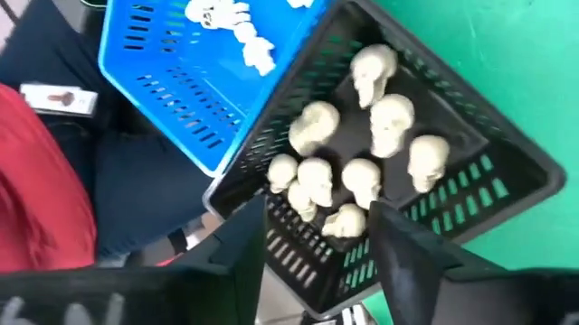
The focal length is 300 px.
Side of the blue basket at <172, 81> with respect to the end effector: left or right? left
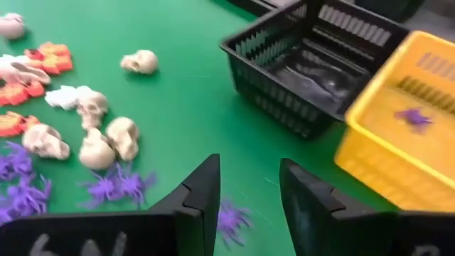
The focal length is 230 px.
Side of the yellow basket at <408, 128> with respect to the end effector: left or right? right
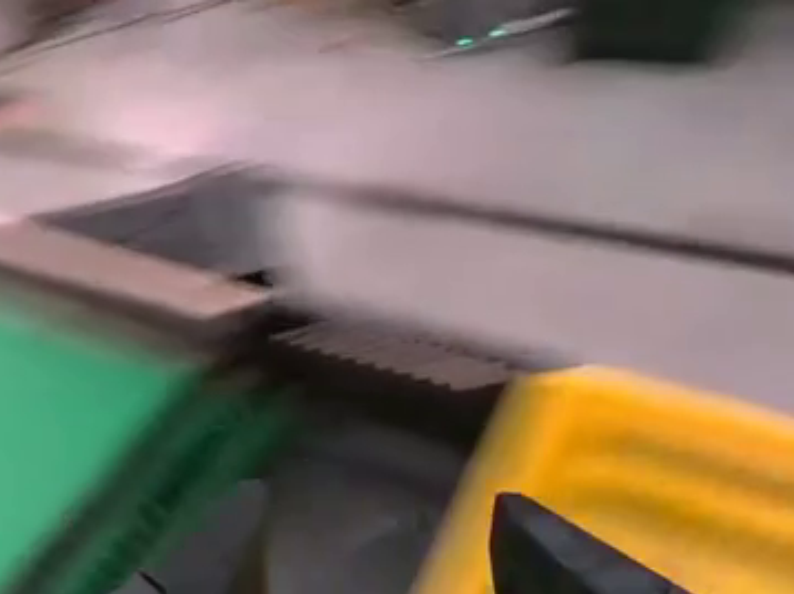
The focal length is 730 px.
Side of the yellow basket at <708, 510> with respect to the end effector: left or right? right
